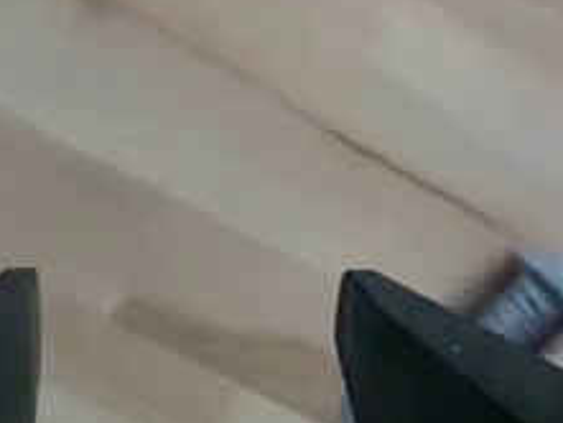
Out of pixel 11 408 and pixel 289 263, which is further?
pixel 289 263

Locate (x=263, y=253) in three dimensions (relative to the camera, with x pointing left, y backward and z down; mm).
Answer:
(7, -276, 14)

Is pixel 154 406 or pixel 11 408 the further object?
pixel 154 406

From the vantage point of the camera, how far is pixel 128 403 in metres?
0.273

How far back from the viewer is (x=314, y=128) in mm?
274

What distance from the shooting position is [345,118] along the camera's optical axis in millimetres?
275

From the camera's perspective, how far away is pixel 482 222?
286mm

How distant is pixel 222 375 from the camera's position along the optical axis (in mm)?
278

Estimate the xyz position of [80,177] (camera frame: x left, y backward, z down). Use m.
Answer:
(0.065, -0.262, -0.011)

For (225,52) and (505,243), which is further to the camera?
(505,243)

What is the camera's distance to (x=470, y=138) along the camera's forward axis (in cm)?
28.3

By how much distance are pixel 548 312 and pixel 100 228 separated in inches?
5.72

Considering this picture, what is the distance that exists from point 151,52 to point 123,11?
0.051 feet

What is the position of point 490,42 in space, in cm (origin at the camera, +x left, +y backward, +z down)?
(-6.5, -27.7, -5.4)

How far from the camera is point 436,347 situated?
0.283 feet

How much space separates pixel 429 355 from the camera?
0.282 feet

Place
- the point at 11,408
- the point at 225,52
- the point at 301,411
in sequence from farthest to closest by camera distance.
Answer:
the point at 301,411
the point at 225,52
the point at 11,408

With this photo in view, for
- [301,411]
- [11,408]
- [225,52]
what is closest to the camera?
[11,408]

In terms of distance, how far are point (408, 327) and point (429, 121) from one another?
0.195 m

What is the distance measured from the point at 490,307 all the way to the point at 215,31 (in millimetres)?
124

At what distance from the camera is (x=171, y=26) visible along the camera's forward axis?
10.16 inches

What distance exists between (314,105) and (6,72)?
0.099m

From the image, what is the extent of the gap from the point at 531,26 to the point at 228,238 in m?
0.117
